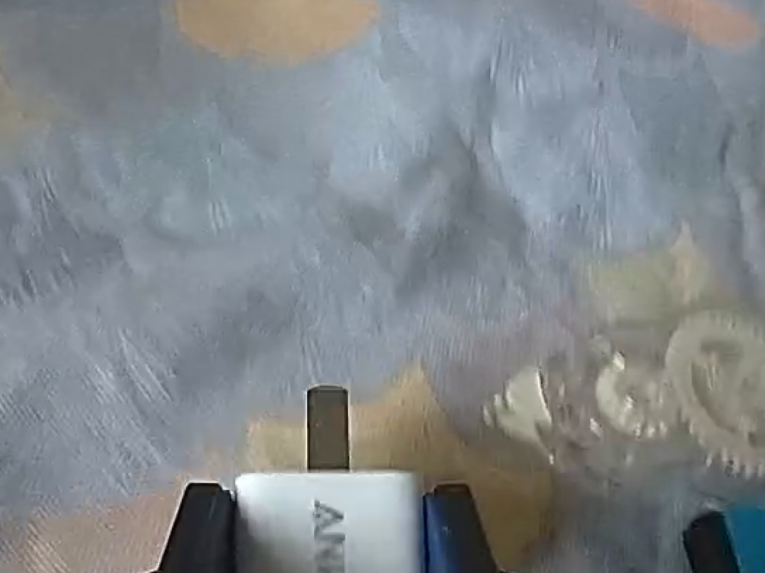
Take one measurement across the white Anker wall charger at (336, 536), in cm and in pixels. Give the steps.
Actual size ≈ 2.6 cm
Opposite edges: (237, 536), (423, 536)
Apparent size = 423 − 237 = 186 px
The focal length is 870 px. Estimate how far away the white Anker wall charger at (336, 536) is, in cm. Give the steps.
Distance from the camera = focal length × actual size ÷ apparent size = 870 × 2.6 ÷ 186 = 12.2 cm
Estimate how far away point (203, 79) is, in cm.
21.5
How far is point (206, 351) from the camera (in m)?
0.163
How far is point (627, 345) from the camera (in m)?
0.170
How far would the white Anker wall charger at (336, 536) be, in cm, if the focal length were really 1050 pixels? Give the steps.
Distance from the camera = focal length × actual size ÷ apparent size = 1050 × 2.6 ÷ 186 = 14.7 cm
